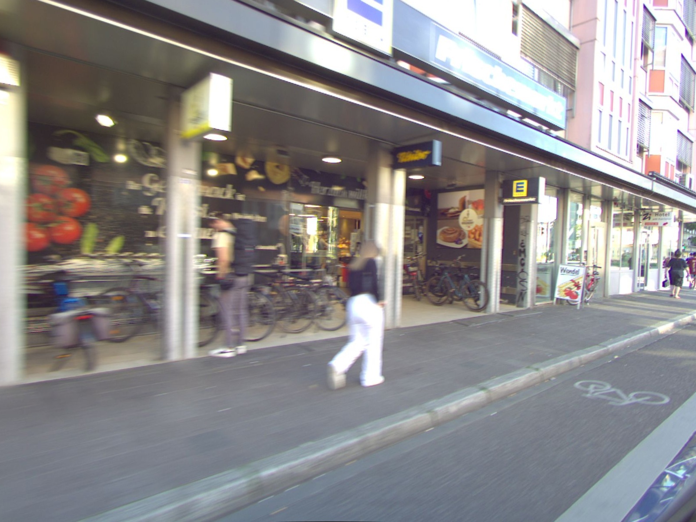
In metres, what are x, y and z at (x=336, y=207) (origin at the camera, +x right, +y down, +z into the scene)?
(-0.28, -1.24, 10.38)

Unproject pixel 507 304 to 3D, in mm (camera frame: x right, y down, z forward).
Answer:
(3889, 1024, 10729)

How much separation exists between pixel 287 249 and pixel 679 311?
980 centimetres

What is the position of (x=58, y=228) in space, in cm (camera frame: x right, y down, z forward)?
(-450, -49, 654)

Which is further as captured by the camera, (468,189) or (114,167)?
(468,189)

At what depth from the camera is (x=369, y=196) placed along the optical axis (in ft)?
23.2

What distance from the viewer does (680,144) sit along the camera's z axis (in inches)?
711

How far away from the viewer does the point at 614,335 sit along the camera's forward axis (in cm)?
779

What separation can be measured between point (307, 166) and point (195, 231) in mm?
5035

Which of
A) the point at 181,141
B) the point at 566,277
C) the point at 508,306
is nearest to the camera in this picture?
the point at 181,141

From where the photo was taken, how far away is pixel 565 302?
11.6 m

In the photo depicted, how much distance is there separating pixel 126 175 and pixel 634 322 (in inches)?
404

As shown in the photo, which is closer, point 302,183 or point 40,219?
point 40,219

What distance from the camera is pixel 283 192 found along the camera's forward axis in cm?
916

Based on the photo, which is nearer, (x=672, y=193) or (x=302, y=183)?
(x=302, y=183)

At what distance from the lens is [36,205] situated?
20.8ft

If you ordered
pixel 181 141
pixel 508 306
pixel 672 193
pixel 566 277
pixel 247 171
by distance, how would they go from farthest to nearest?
pixel 672 193, pixel 566 277, pixel 508 306, pixel 247 171, pixel 181 141

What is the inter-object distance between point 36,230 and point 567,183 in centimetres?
1167

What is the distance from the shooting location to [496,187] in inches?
370

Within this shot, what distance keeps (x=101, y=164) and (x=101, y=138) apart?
0.41 metres

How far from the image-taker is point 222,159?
8248mm

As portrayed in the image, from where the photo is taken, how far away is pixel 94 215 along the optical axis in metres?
6.83

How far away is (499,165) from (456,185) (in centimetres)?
277
